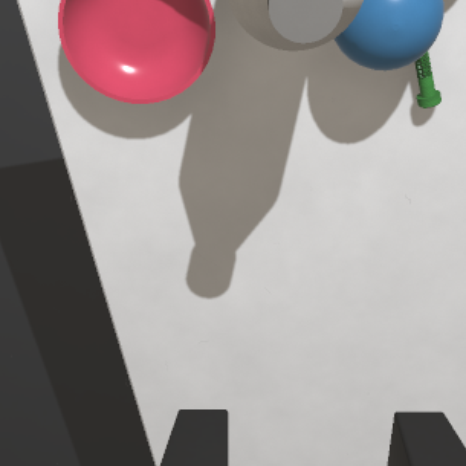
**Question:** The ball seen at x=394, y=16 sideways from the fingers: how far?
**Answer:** Probably 84 mm right.

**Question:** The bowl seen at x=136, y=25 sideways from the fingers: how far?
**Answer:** Probably 66 mm left.

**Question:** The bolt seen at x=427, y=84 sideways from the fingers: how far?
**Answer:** Probably 121 mm right.

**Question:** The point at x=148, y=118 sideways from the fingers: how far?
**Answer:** Probably 62 mm left.

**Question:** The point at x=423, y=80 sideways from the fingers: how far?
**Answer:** Probably 119 mm right.

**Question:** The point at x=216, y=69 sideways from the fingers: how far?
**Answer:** Probably 16 mm left.

